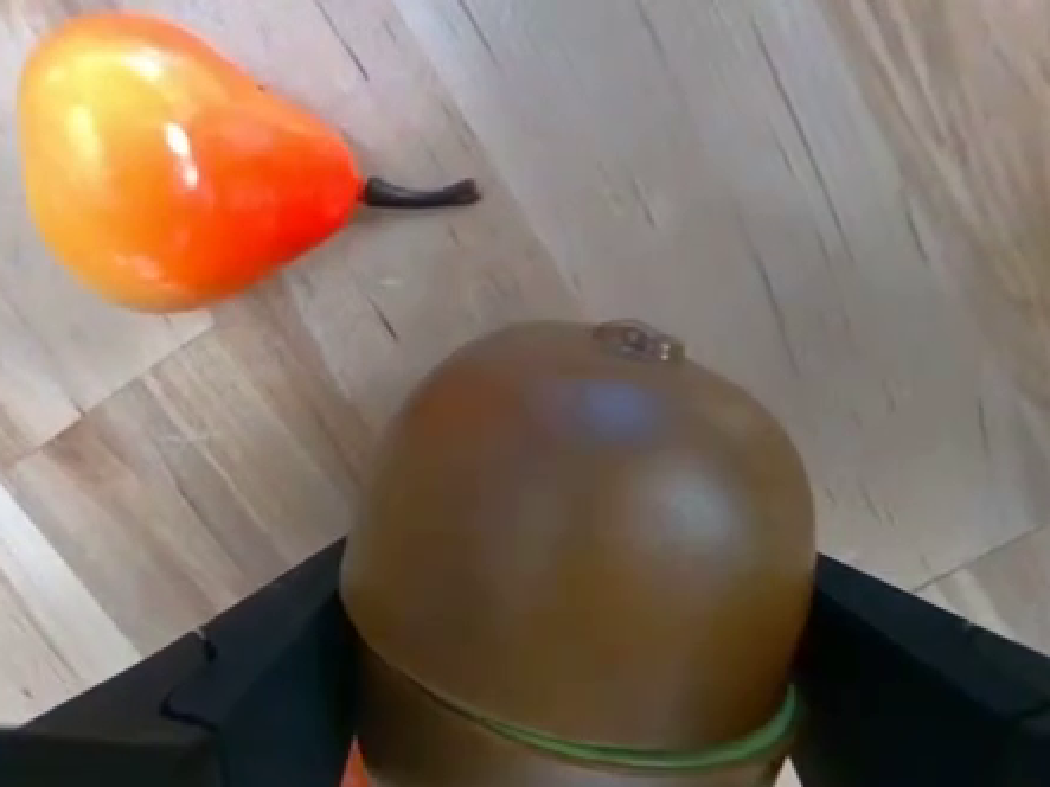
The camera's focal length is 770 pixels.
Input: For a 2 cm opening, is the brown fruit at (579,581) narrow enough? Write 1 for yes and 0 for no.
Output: 0
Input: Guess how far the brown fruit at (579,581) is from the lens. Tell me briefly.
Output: Maybe 7.1 cm.
